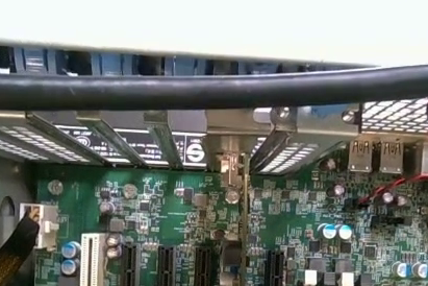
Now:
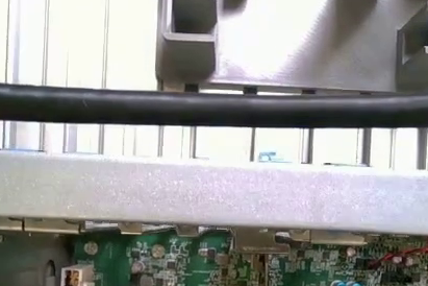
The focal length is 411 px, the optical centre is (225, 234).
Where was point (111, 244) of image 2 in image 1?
[78, 184]
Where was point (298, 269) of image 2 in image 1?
[282, 211]
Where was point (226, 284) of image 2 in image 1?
[204, 227]
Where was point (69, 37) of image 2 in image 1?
out of view
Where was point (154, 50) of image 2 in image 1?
out of view
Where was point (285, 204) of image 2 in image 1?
[269, 29]
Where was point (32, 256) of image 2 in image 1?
out of view
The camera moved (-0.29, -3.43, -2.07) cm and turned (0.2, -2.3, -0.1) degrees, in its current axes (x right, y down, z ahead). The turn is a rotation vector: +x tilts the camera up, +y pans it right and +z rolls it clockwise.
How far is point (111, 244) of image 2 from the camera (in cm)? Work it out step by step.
Same point in image 1: (78, 184)
Lens distortion: small
Without the rotation = (78, 184) rotated by (-0.2, 2.3, 0.1) degrees = (96, 186)
Disparity in y = 186 - 244 = -58 px
Pixels from centre = 186 - 234 = -48 px
Depth = (focal length × move down - pixels from centre × move ahead) / disparity = (411 × (-3.43) - (-48) × (-2.07)) / (-58) = (-1409.73 - 99.36) / (-58) = -1509.09 / (-58) = 26.0 cm
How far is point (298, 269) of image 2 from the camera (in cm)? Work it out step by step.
Same point in image 1: (282, 211)
Lens distortion: small
Without the rotation = (282, 211) rotated by (-0.2, 2.3, 0.1) degrees = (299, 212)
Disparity in y = 212 - 269 = -57 px
Pixels from centre = 212 - 234 = -22 px
Depth = (focal length × move down - pixels from centre × move ahead) / disparity = (411 × (-3.43) - (-22) × (-2.07)) / (-57) = (-1409.73 - 45.54) / (-57) = -1455.27 / (-57) = 25.5 cm
